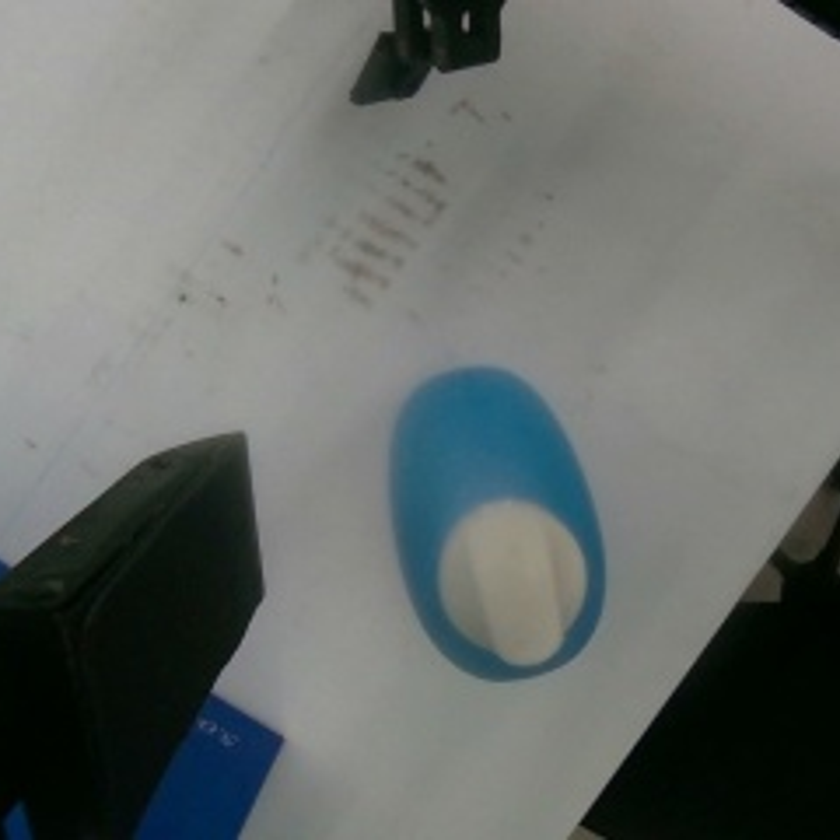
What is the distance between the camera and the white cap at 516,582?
Roughly 15.9 centimetres
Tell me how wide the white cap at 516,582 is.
Roughly 3.2 centimetres
